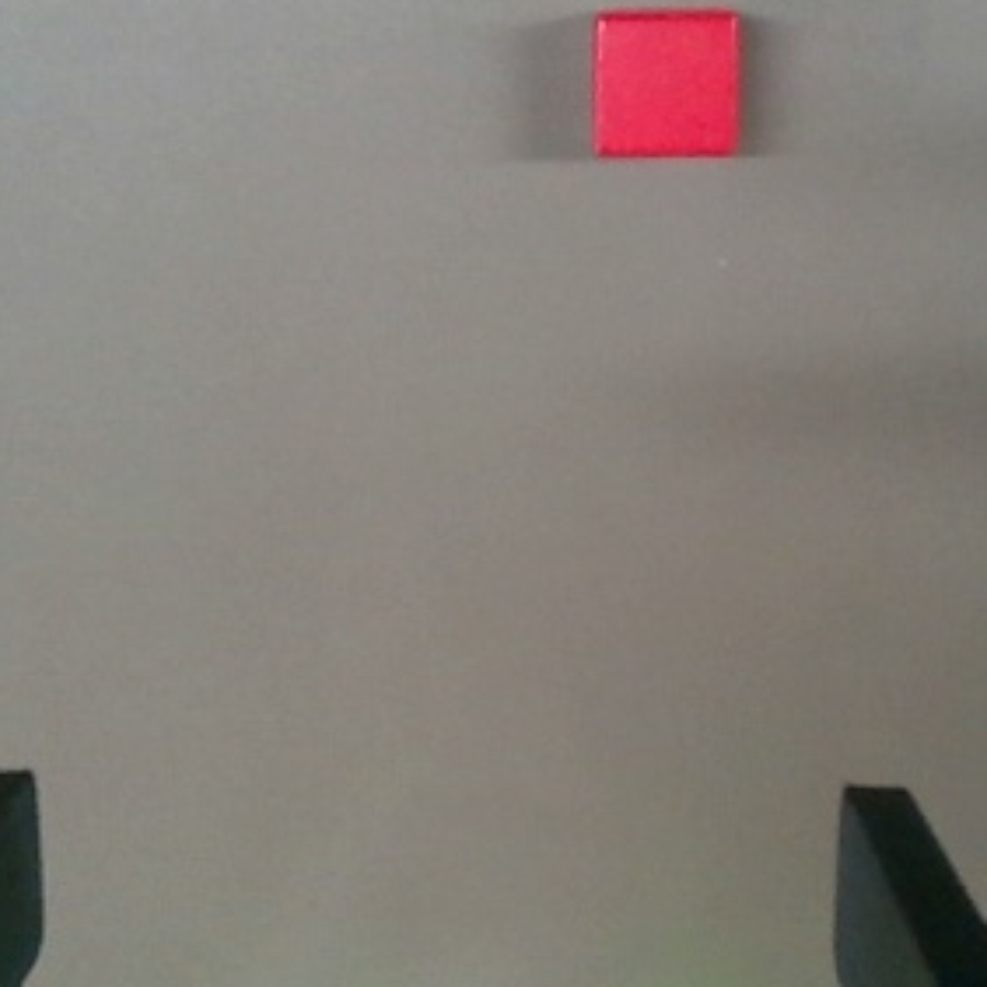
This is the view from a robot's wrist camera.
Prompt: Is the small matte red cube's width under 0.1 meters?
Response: yes

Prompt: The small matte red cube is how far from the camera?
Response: around 0.473 meters

